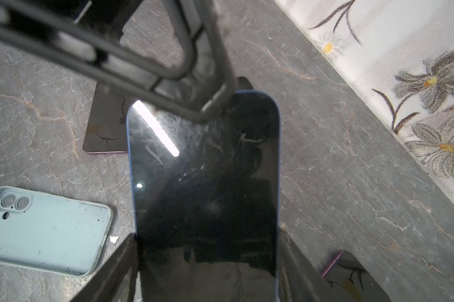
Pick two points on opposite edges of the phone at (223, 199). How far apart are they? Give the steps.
True size ~ 6.9 cm
Opposite edges: (133, 199), (278, 199)
Apparent size = 278 - 133 = 145 px
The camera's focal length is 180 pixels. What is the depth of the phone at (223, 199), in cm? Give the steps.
Depth = focal length * true size / apparent size = 180 * 6.9 / 145 = 8.6 cm
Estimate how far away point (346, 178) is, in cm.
29.3
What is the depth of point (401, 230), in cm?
26.6
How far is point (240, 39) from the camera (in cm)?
41.8
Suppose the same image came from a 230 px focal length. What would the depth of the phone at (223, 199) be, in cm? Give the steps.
Depth = focal length * true size / apparent size = 230 * 6.9 / 145 = 10.9 cm
